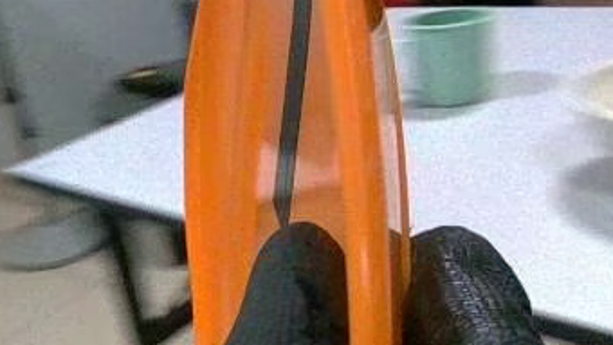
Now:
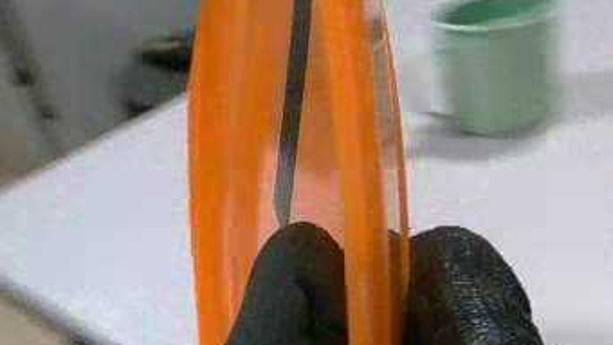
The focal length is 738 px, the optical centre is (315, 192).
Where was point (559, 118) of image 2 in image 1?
[494, 96]
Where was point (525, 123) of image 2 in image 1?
[472, 98]
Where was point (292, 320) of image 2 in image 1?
on the gripper
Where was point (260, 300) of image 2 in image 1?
on the gripper
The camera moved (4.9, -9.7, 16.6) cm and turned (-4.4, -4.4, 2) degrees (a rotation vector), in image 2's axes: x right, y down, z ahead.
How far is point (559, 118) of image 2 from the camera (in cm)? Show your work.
Match in image 1: (494, 96)
Lens distortion: small
Without the rotation = (494, 96) rotated by (4.4, 4.4, -2) degrees = (554, 27)
Parallax in y = 27 - 118 = -91 px
Pixels from centre = 27 - 192 = -165 px
Depth = (focal length * move down - pixels from centre * move ahead) / parallax = (738 * (-9.7) - (-165) * 16.6) / (-91) = (-7158.6 - (-2739)) / (-91) = -4419.6 / (-91) = 48.6 cm
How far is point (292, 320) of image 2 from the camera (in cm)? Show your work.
Match in image 1: it moves with the camera, so can't triangulate
Estimated depth ≈ 6.8 cm
